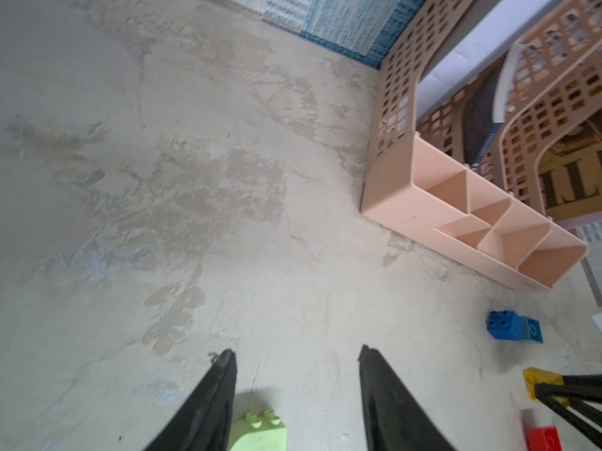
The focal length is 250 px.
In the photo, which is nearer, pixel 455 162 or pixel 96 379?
pixel 96 379

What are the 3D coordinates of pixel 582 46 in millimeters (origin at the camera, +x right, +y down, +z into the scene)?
(347, -207, 302)

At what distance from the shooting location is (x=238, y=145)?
0.299 meters

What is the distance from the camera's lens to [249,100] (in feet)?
1.066

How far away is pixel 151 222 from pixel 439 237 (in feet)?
1.100

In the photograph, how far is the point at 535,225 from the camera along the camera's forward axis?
1.140 ft

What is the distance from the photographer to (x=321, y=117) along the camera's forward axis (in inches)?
14.41

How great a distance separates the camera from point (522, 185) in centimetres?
39.4

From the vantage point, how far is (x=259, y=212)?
0.929 feet

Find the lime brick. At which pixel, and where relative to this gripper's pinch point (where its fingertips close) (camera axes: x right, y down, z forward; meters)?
(260, 431), offset (-0.032, 0.101, 0.102)

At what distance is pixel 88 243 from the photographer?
215 mm

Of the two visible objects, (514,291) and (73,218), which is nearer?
(73,218)

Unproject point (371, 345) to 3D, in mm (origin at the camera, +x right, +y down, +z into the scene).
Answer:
(80, 126, 288)

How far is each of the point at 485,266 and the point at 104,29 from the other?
22.08 inches

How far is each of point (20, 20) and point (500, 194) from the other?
0.551m

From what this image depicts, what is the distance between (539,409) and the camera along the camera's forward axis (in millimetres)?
362

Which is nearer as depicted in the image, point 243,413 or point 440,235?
point 243,413

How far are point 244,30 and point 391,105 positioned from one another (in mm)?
237
